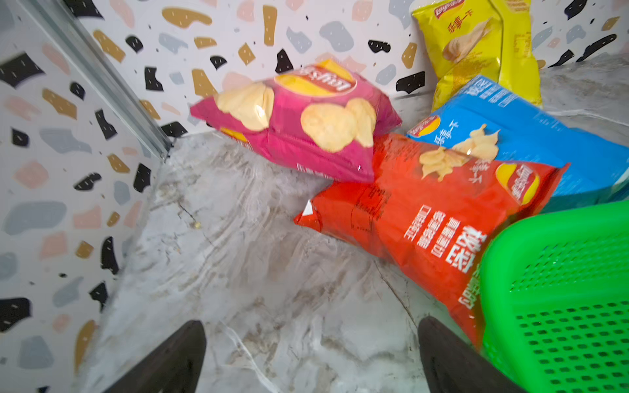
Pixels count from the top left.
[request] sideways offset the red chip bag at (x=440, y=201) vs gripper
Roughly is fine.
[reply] 11 cm right
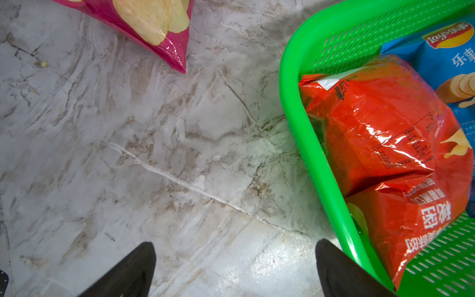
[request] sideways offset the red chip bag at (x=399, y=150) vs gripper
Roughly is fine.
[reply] 14 cm right
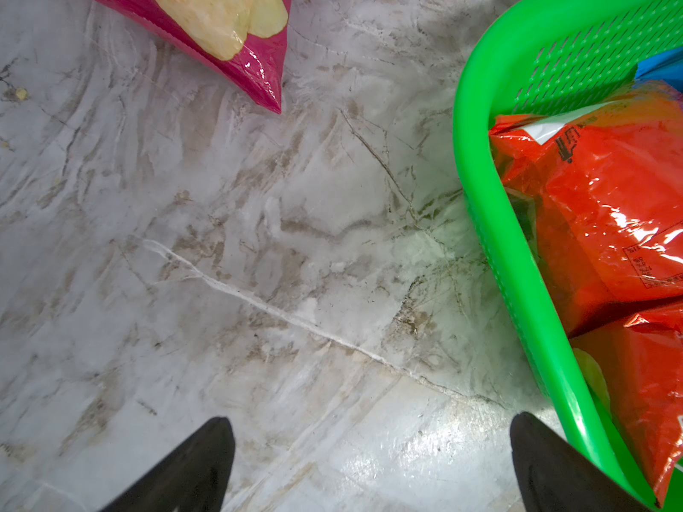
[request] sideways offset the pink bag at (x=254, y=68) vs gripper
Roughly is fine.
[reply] 8 cm left
